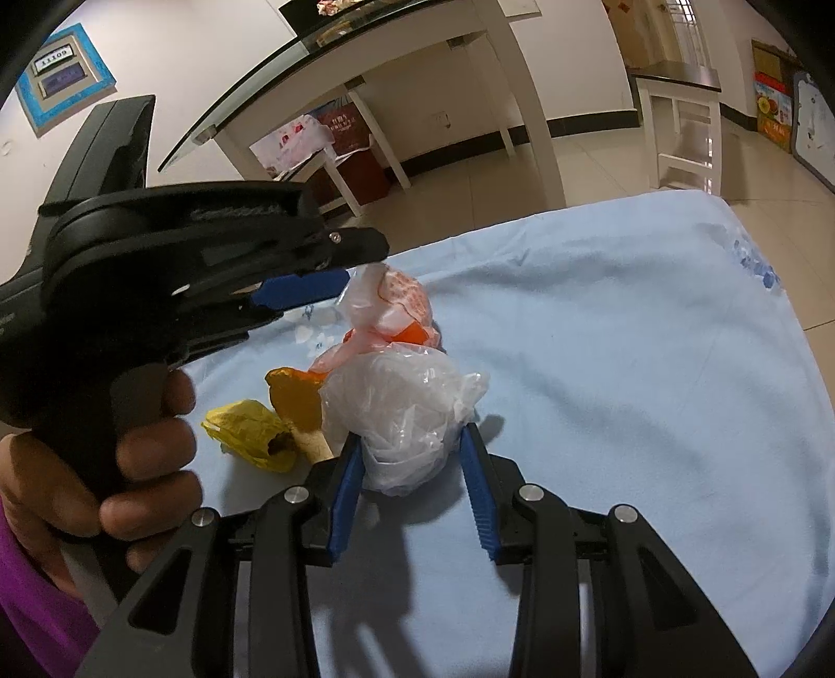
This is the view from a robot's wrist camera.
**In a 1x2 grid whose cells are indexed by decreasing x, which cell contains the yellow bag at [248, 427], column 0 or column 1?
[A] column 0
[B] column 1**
B

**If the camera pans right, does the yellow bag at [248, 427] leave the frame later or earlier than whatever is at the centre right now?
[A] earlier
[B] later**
A

